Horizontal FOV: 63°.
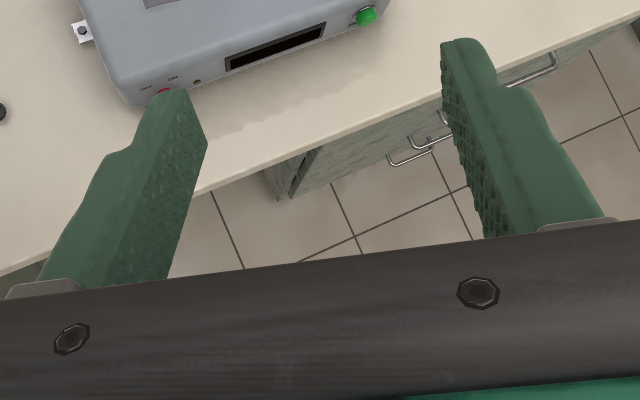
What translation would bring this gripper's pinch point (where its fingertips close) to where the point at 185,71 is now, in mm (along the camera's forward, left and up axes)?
(349, 127, 93)

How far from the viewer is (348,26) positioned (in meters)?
0.566

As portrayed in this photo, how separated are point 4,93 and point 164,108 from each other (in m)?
0.484

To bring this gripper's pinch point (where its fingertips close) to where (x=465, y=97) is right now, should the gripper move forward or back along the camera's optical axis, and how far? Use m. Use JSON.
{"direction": "back", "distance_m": 0.034}

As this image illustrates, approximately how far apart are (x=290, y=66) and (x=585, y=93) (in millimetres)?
1262

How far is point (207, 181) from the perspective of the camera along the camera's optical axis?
54.3 centimetres

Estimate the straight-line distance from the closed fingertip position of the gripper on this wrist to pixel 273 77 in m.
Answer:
0.435

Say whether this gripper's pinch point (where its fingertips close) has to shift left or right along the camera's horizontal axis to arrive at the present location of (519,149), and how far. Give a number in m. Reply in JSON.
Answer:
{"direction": "right", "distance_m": 0.038}

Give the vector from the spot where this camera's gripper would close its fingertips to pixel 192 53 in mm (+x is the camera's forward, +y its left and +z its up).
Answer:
(335, 117, 106)

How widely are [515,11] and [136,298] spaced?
25.80 inches

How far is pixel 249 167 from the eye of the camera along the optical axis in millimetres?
553

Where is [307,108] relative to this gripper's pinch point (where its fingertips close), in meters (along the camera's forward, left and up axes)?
(0.420, 0.012, 0.070)

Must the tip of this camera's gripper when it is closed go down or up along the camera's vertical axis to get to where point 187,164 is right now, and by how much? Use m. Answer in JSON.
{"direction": "down", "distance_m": 0.020}

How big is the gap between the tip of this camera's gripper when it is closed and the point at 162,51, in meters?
0.375

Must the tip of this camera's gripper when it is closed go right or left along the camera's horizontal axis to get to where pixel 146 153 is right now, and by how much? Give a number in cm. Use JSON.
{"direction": "left", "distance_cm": 4.0}

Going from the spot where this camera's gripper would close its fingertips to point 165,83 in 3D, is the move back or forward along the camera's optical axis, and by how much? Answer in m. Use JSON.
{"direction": "forward", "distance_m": 0.355}

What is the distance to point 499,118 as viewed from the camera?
106 millimetres

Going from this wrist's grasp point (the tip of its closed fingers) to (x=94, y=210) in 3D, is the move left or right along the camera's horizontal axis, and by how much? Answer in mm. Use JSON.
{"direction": "left", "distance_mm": 46}

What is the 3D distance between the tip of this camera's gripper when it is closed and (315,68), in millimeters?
443

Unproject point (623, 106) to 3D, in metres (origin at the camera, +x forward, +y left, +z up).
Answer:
(1.542, -0.893, 0.275)
